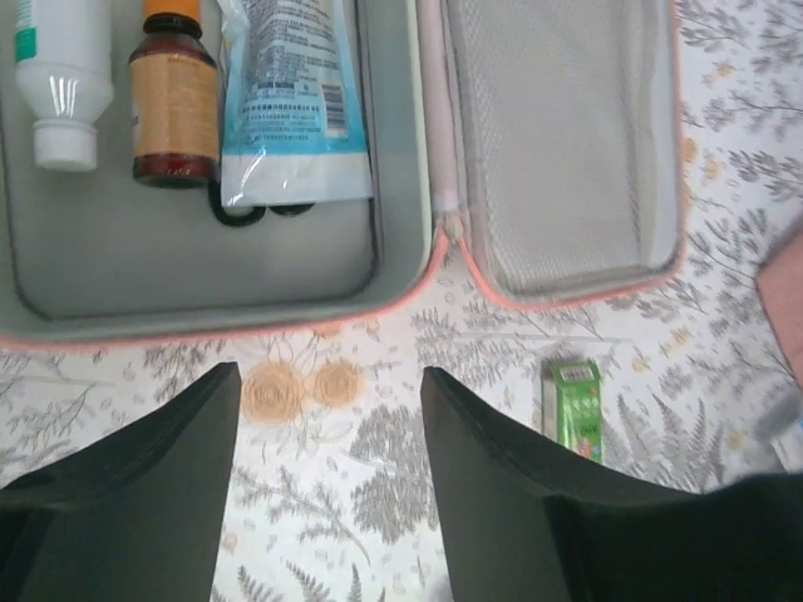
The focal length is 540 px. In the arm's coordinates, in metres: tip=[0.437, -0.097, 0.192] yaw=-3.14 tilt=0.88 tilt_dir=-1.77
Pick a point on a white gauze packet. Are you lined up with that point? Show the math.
White gauze packet: pixel (295, 132)
Where the gripper would land if it went straight down: (263, 332)
Gap right in the picture ~ 0.014 m
Gap up in the picture ~ 0.113 m
Picture right, in the arm's axes = (cos(yaw), sin(yaw)) = (cos(-3.14), sin(-3.14)) = (-1.000, -0.002)
Picture up, in the arm's axes = (-sin(yaw), cos(yaw)) = (0.002, -1.000)
Move = gap right * picture right + gap up * picture up = 0.014 * (-1.000, -0.002) + 0.113 * (0.002, -1.000) = (-0.014, -0.113) m
Goal = tip + move = (0.437, -0.097) + (-0.014, -0.113) = (0.423, -0.210) m
Length of the move = sqrt((-0.014)**2 + (-0.113)**2) = 0.114 m
Lined up (within 0.02 m)? 0.114 >= 0.02, so no
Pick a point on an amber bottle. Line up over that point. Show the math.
Amber bottle: pixel (172, 65)
Where the gripper would land if it went straight down: (263, 332)
Gap right in the picture ~ -0.051 m
Gap up in the picture ~ 0.136 m
Picture right, in the arm's axes = (cos(yaw), sin(yaw)) = (cos(-3.14), sin(-3.14)) = (-1.000, -0.002)
Picture up, in the arm's axes = (-sin(yaw), cos(yaw)) = (0.002, -1.000)
Move = gap right * picture right + gap up * picture up = -0.051 * (-1.000, -0.002) + 0.136 * (0.002, -1.000) = (0.051, -0.136) m
Goal = tip + move = (0.437, -0.097) + (0.051, -0.136) = (0.488, -0.233) m
Length of the move = sqrt(0.051**2 + (-0.136)**2) = 0.145 m
Lined up already (within 0.02 m)? 0.145 >= 0.02, so no
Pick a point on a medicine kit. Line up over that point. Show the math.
Medicine kit: pixel (516, 90)
Where the gripper would land if it went straight down: (263, 332)
Gap right in the picture ~ 0.126 m
Gap up in the picture ~ 0.132 m
Picture right, in the arm's axes = (cos(yaw), sin(yaw)) = (cos(-3.14), sin(-3.14)) = (-1.000, -0.002)
Picture up, in the arm's axes = (-sin(yaw), cos(yaw)) = (0.002, -1.000)
Move = gap right * picture right + gap up * picture up = 0.126 * (-1.000, -0.002) + 0.132 * (0.002, -1.000) = (-0.126, -0.132) m
Goal = tip + move = (0.437, -0.097) + (-0.126, -0.132) = (0.311, -0.229) m
Length of the move = sqrt((-0.126)**2 + (-0.132)**2) = 0.182 m
Lined up already (within 0.02 m)? 0.182 >= 0.02, so no
